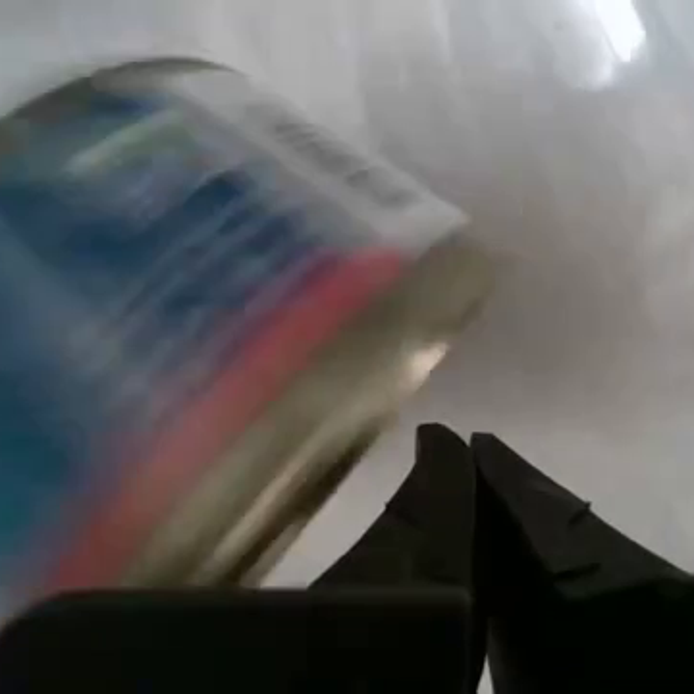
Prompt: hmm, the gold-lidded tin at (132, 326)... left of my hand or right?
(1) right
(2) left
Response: (2)

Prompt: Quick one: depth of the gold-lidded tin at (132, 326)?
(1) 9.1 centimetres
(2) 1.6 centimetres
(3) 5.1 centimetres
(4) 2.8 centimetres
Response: (1)

